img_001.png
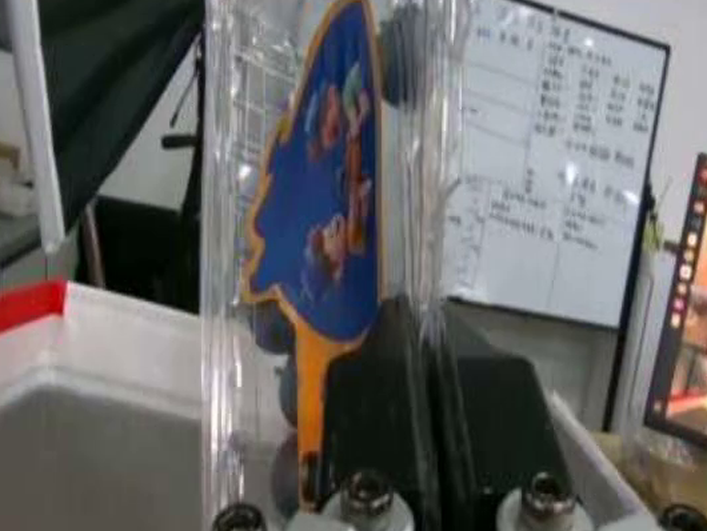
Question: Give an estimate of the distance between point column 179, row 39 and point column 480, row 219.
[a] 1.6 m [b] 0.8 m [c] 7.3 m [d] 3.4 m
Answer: a

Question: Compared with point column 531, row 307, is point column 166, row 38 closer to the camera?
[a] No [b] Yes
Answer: b

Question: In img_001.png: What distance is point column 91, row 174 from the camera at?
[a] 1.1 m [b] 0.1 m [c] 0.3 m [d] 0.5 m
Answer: a

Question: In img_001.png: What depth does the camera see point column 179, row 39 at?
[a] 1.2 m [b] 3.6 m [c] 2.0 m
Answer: a

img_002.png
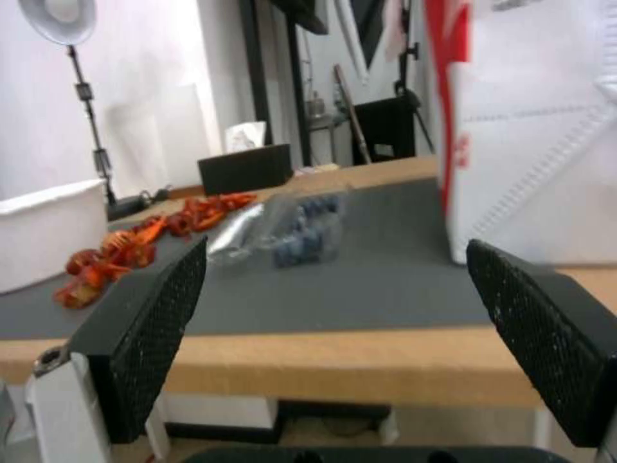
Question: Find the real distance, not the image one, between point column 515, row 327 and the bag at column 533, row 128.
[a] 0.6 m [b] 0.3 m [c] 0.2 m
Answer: c

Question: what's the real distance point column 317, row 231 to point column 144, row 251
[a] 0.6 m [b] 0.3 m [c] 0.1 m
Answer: b

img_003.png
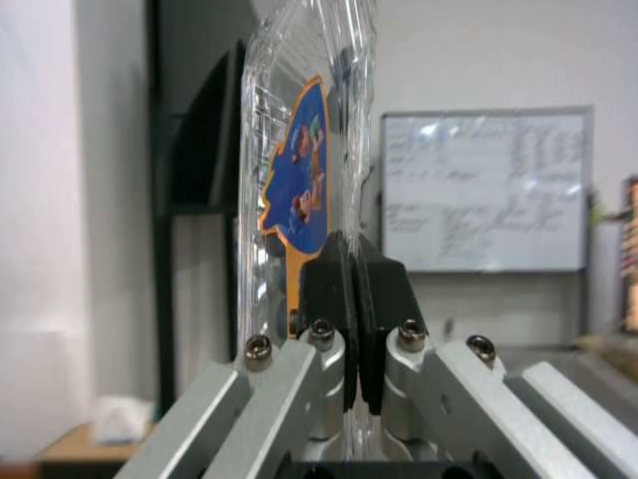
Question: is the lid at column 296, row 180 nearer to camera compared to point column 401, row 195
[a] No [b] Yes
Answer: b

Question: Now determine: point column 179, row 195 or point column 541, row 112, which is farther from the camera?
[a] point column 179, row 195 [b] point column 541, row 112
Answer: b

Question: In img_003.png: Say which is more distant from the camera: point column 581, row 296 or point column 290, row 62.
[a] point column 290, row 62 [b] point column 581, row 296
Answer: b

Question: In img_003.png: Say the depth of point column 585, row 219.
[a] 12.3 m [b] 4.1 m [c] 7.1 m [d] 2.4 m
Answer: d

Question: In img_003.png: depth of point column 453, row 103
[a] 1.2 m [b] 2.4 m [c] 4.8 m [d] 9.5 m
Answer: b

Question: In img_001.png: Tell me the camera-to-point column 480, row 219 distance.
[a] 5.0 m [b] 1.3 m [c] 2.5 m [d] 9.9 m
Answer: c

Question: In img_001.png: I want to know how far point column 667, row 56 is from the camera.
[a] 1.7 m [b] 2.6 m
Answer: b

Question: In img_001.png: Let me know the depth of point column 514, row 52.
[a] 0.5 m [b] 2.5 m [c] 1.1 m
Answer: b

